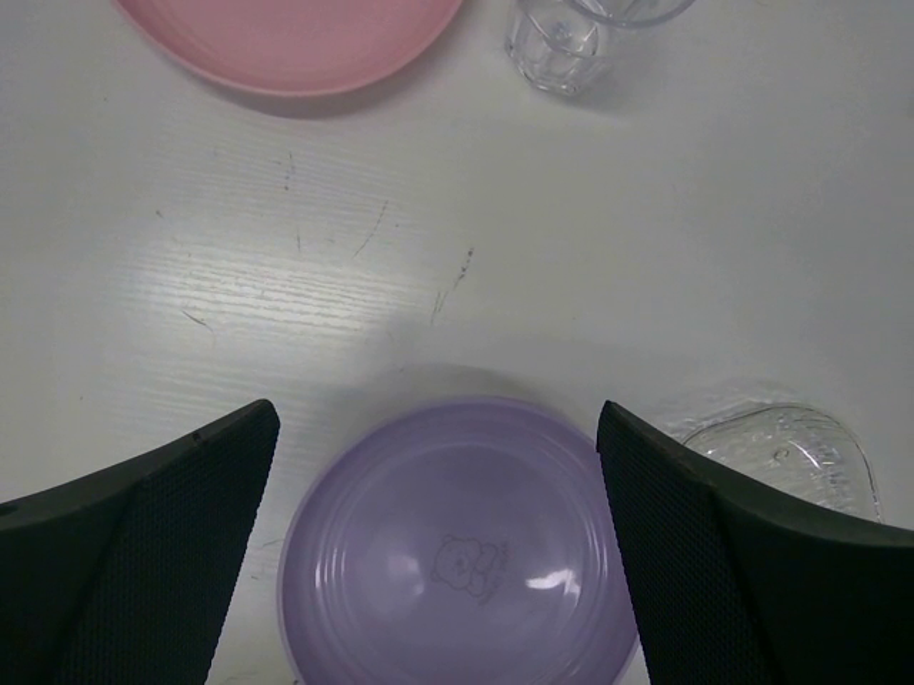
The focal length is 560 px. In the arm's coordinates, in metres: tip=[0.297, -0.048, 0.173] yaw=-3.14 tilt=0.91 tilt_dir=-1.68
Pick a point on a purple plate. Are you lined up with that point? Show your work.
Purple plate: at (452, 552)
Where the gripper would land, going straight down: (404, 383)
Gap right in the picture ≈ 0.027 m
Gap up in the picture ≈ -0.094 m
Picture right, in the arm's axes = (cos(yaw), sin(yaw)) = (cos(-3.14), sin(-3.14)) = (-1.000, -0.002)
Picture up, in the arm's axes = (-sin(yaw), cos(yaw)) = (0.002, -1.000)
Move = gap right × picture right + gap up × picture up = 0.027 × (-1.000, -0.002) + (-0.094) × (0.002, -1.000) = (-0.027, 0.094) m
Target = tip + move = (0.297, -0.048) + (-0.027, 0.094) = (0.270, 0.046) m
Length of the move = √((-0.027)² + 0.094²) = 0.098 m
Lined up (within 0.02 m)? 0.098 ≥ 0.02, so no
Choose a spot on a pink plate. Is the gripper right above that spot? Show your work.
Pink plate: at (290, 49)
Where the gripper would land, going straight down: (404, 383)
Gap right in the picture ≈ -0.063 m
Gap up in the picture ≈ 0.177 m
Picture right, in the arm's axes = (cos(yaw), sin(yaw)) = (cos(-3.14), sin(-3.14)) = (-1.000, -0.002)
Picture up, in the arm's axes = (-sin(yaw), cos(yaw)) = (0.002, -1.000)
Move = gap right × picture right + gap up × picture up = -0.063 × (-1.000, -0.002) + 0.177 × (0.002, -1.000) = (0.063, -0.177) m
Target = tip + move = (0.297, -0.048) + (0.063, -0.177) = (0.360, -0.225) m
Length of the move = √(0.063² + (-0.177)²) = 0.188 m
Lined up (within 0.02 m)? 0.188 ≥ 0.02, so no
